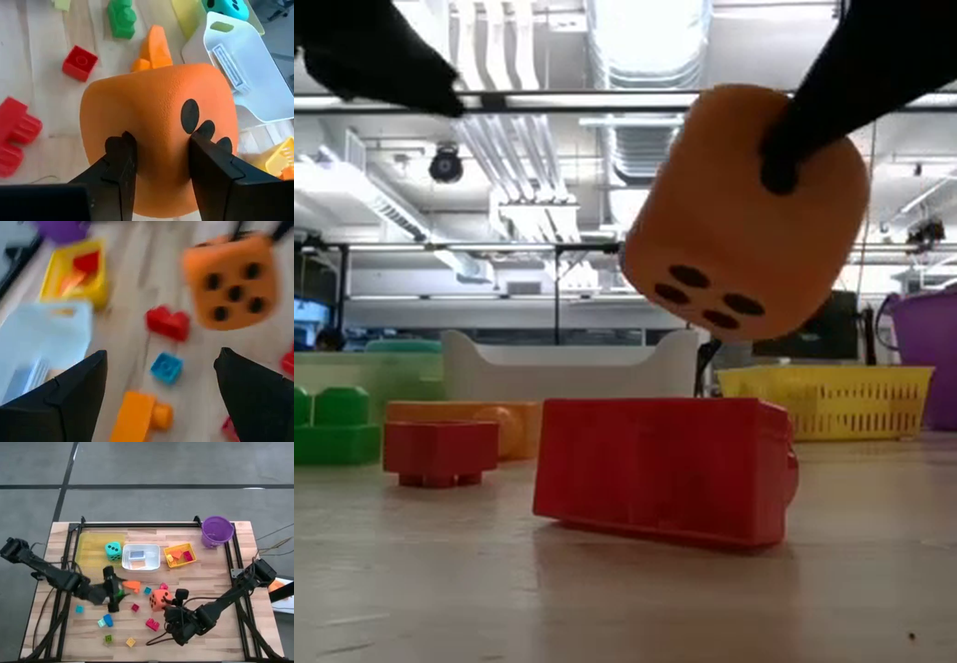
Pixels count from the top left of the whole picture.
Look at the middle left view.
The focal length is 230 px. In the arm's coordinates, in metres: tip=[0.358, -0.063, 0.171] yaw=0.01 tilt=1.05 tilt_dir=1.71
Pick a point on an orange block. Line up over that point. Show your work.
Orange block: pixel (139, 418)
Going straight down, the gripper lands at: (187, 439)
Gap right in the image ~ -0.048 m
Gap up in the image ~ 0.018 m
Image right, in the arm's axes = (cos(yaw), sin(yaw)) = (cos(0.01), sin(0.01)) = (1.000, 0.010)
Image up, in the arm's axes = (-sin(yaw), cos(yaw)) = (-0.010, 1.000)
Move = gap right * image right + gap up * image up = -0.048 * (1.000, 0.010) + 0.018 * (-0.010, 1.000) = (-0.048, 0.018) m
New position = tip + move = (0.358, -0.063) + (-0.048, 0.018) = (0.310, -0.045) m
Length of the move = sqrt((-0.048)**2 + 0.018**2) = 0.051 m
Lined up to begin with (within 0.02 m)? 0.051 >= 0.02, so no
